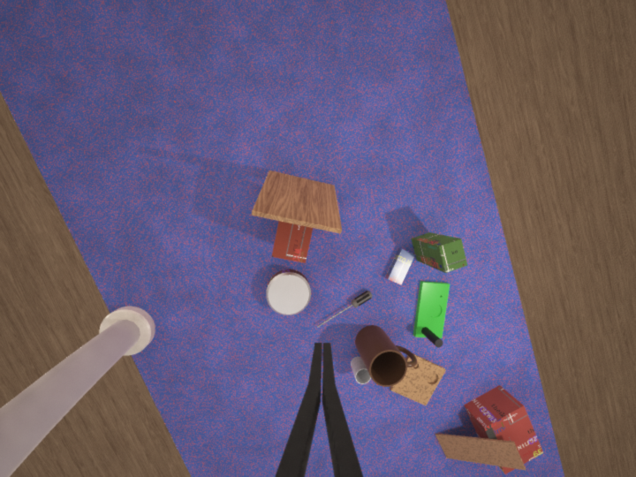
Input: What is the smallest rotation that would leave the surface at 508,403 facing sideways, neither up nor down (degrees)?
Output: 0°
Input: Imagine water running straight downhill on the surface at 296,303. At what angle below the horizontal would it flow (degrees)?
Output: 0°
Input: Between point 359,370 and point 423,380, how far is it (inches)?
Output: 6.7 inches
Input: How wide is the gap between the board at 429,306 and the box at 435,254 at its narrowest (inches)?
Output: 1.8 inches
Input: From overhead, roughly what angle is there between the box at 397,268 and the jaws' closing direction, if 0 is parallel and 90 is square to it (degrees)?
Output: 67°
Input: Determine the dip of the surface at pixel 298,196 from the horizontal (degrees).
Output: 65°
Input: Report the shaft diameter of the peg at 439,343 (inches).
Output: 0.7 inches
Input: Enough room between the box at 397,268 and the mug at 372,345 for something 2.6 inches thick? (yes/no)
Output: yes
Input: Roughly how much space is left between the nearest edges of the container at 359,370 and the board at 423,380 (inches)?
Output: 3.1 inches
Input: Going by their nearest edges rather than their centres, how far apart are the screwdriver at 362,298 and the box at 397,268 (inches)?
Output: 1.7 inches
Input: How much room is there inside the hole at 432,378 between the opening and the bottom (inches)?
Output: 0.3 inches
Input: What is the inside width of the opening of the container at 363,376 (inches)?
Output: 1.2 inches
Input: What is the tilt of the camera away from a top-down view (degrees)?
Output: 9°
